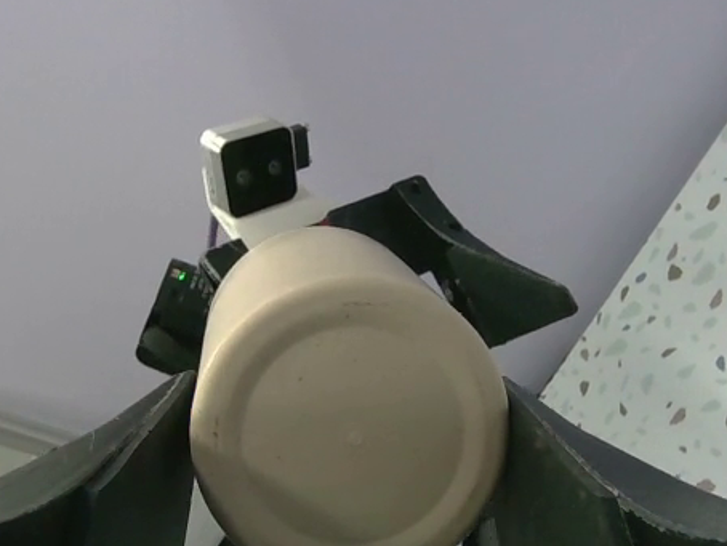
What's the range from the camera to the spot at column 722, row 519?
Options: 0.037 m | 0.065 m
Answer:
0.065 m
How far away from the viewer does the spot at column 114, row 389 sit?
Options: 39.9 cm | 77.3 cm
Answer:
77.3 cm
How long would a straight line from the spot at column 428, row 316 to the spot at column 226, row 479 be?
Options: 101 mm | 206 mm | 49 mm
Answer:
49 mm
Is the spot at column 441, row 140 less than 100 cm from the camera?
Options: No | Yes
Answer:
Yes
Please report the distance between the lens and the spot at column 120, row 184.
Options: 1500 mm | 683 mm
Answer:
683 mm
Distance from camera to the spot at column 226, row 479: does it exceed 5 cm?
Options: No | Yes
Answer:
Yes
